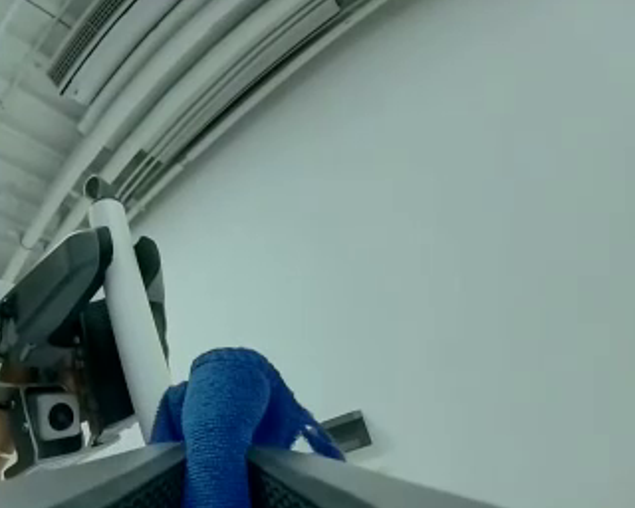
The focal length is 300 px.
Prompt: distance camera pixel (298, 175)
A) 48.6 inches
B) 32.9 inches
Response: A) 48.6 inches

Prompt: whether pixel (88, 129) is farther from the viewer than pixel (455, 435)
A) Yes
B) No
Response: A) Yes

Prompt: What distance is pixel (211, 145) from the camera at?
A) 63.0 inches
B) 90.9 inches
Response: A) 63.0 inches

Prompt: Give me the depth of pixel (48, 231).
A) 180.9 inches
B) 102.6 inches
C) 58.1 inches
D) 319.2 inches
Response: C) 58.1 inches

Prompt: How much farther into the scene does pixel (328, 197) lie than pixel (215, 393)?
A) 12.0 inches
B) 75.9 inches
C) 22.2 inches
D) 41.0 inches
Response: D) 41.0 inches

